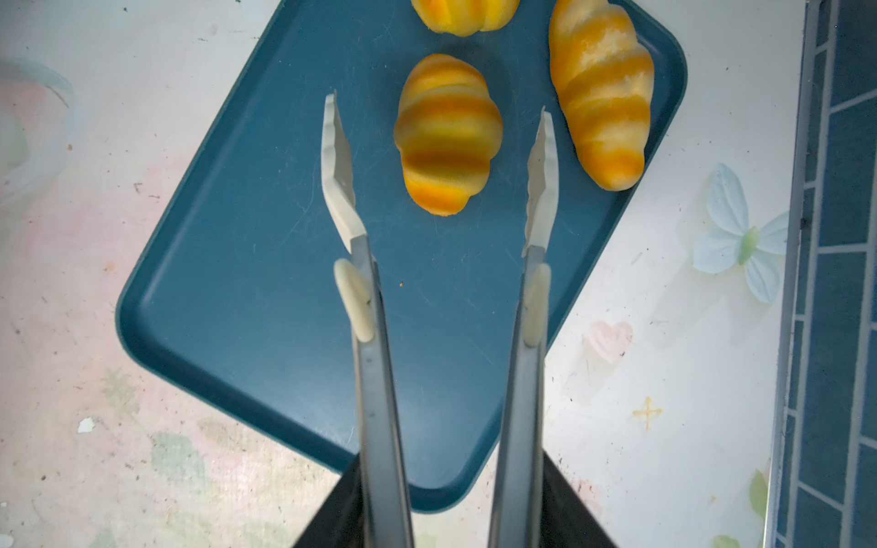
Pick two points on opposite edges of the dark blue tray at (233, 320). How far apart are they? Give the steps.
Actual size ≈ 27.5 cm
Opposite edges: (218, 114), (570, 305)
Size in the image = √((570 - 218)² + (305 - 114)²) = 400 px
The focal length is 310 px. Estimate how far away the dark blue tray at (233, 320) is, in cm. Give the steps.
Distance from the camera = focal length × actual size / size in the image = 310 × 27.5 / 400 = 21.3 cm
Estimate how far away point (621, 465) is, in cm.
25.6
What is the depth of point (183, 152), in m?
0.214
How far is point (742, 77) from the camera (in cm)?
25.2
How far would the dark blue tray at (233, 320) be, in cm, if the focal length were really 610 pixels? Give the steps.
Distance from the camera = focal length × actual size / size in the image = 610 × 27.5 / 400 = 41.9 cm
